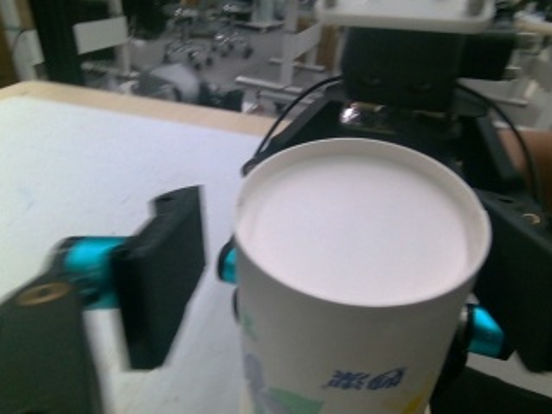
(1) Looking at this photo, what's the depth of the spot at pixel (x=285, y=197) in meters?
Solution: 0.075 m
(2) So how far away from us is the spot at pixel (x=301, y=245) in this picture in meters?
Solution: 0.065 m
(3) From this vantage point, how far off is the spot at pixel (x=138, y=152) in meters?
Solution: 0.414 m
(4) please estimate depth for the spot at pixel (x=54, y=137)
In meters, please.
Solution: 0.427 m
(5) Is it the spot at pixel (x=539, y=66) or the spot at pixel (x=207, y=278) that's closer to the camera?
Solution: the spot at pixel (x=207, y=278)
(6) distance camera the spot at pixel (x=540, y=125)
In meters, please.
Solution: 2.437 m
